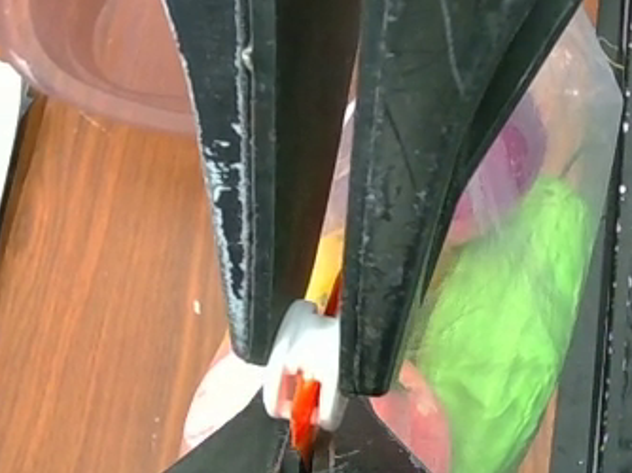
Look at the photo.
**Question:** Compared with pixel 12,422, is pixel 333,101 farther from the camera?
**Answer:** No

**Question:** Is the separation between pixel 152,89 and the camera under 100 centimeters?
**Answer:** Yes

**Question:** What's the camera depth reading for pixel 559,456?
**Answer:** Approx. 41.5 centimeters

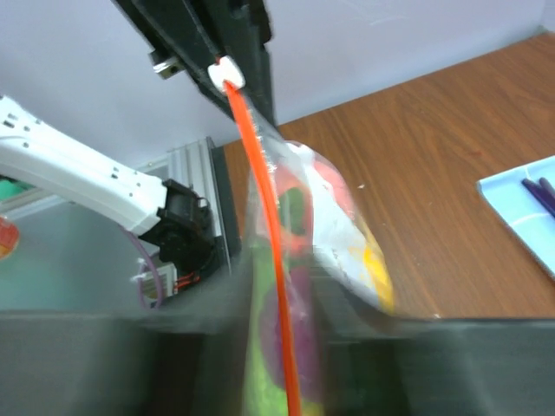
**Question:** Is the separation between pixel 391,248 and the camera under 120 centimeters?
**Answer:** Yes

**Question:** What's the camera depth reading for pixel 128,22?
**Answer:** Approx. 53.8 centimeters

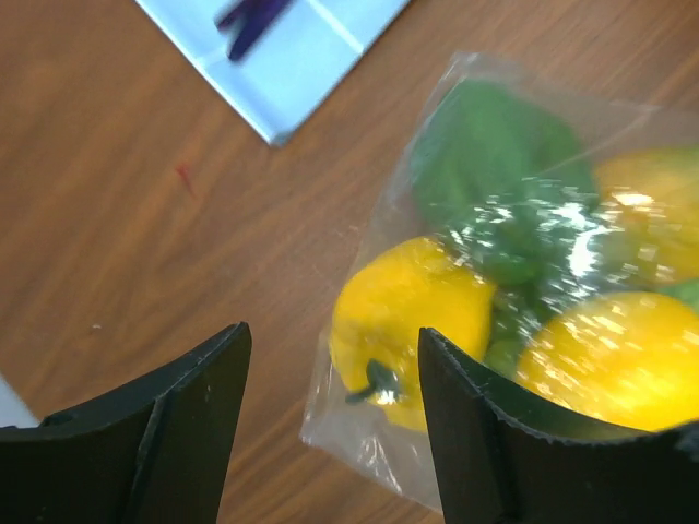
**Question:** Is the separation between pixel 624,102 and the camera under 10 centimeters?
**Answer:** No

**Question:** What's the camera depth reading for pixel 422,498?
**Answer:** Approx. 27.9 centimeters

